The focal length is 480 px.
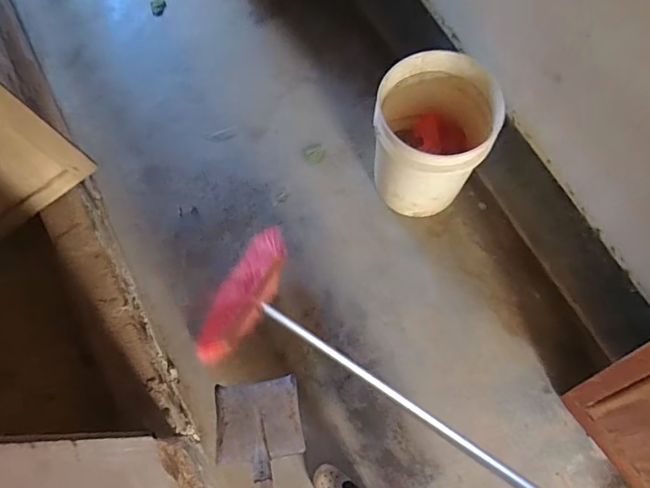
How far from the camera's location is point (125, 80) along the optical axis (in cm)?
178.2

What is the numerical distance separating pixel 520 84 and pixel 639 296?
1.886 feet

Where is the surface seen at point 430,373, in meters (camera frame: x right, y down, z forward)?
(0.296, 0.366, 1.324)

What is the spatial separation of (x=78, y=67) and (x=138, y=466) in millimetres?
1538

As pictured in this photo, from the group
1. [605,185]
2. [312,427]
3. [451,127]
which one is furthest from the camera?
[451,127]

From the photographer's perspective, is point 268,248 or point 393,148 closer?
point 393,148

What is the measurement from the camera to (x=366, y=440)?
1259 millimetres

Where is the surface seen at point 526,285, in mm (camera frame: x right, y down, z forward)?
(608, 131, 1443)

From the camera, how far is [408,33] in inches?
63.45

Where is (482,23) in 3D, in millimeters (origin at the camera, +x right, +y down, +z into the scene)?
(394, -548, 1250)

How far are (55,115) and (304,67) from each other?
0.850 m

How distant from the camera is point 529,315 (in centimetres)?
144.3

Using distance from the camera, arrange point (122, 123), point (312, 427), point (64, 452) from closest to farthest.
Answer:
point (64, 452) → point (312, 427) → point (122, 123)

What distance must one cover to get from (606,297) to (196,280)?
1.139 metres

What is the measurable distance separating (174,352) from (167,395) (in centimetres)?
21.2

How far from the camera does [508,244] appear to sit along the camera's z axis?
57.97 inches

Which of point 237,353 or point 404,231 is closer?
point 237,353

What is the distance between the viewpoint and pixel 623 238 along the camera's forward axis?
3.604ft

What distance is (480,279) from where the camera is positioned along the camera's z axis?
141.6 cm

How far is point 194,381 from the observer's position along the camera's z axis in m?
1.351

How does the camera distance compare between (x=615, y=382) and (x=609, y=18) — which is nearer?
(x=609, y=18)

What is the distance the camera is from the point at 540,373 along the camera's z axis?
1.313m

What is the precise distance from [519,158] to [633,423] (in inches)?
27.79
